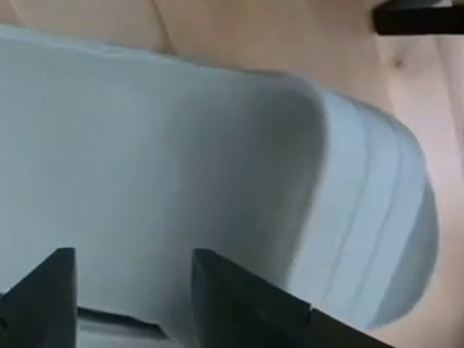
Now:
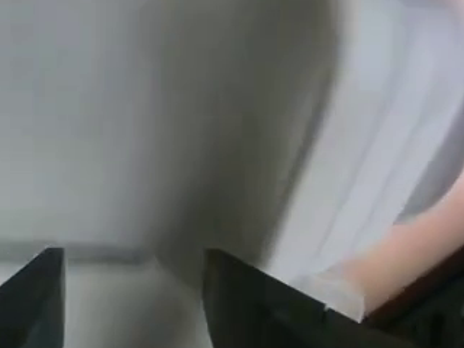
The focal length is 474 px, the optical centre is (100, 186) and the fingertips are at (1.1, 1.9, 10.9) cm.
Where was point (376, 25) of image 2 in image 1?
[351, 128]
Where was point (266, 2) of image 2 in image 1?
[266, 114]
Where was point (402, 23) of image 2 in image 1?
[370, 129]
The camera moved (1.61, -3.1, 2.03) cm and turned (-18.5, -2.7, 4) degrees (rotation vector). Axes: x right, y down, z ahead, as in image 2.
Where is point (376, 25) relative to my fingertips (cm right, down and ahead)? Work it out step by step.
Match in image 1: (351, 128)
Lens distortion: small
Corrected for the turn = (351, 128) rotated by (18.5, 2.7, -4) degrees = (399, -66)
Parallax in y = -66 - 25 = -91 px
Pixels from centre = -66 - 186 = -252 px
Depth = (focal length × move down - pixels from centre × move ahead) / parallax = (474 × (-3.1) - (-252) × 2.03) / (-91) = (-1469.4 - (-511.56)) / (-91) = -957.84 / (-91) = 10.5 cm
Right of the camera = (x - centre x) × depth / focal length = (376 - 100) × 10.5 / 474 = 6.1 cm
Down from the camera = (y - centre y) × depth / focal length = (25 - 186) × 10.5 / 474 = -3.6 cm
From the fingertips = (right, down, depth) - fingertips = (6.1, -3.6, 10.5) - (1.1, 1.9, 10.9) = (5.0, -5.5, -0.4) cm
Between the fingers? no
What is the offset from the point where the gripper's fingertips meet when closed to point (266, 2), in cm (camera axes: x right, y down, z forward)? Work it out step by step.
Match in image 1: (266, 114)
Lens distortion: small
Corrected for the turn = (266, 114) rotated by (18.5, 2.7, -4) degrees = (301, -75)
Parallax in y = -75 - 2 = -77 px
Pixels from centre = -75 - 186 = -261 px
Depth = (focal length × move down - pixels from centre × move ahead) / parallax = (474 × (-3.1) - (-261) × 2.03) / (-77) = (-1469.4 - (-529.83)) / (-77) = -939.57 / (-77) = 12.2 cm
Right of the camera = (x - centre x) × depth / focal length = (266 - 100) × 12.2 / 474 = 4.3 cm
Down from the camera = (y - centre y) × depth / focal length = (2 - 186) × 12.2 / 474 = -4.7 cm
From the fingertips = (right, down, depth) - fingertips = (4.3, -4.7, 12.2) - (1.1, 1.9, 10.9) = (3.2, -6.6, 1.3) cm
Between the fingers? no
